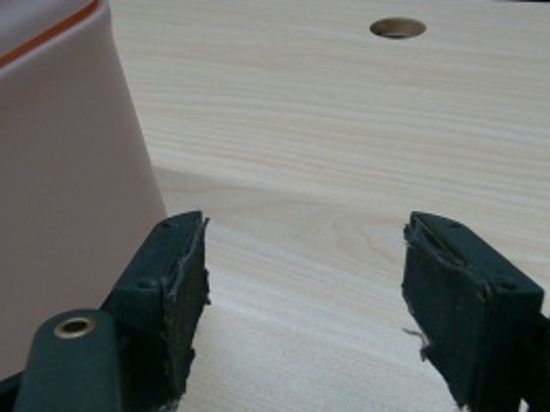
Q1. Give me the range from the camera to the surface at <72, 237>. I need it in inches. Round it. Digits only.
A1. 6

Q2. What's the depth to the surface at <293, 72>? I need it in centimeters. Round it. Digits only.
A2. 37

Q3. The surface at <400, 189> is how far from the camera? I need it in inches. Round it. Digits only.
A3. 10

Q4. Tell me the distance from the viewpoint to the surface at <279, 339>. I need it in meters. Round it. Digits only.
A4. 0.19

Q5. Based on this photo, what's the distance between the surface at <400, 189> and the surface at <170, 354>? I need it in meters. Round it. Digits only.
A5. 0.21

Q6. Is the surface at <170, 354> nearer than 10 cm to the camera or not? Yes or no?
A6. Yes

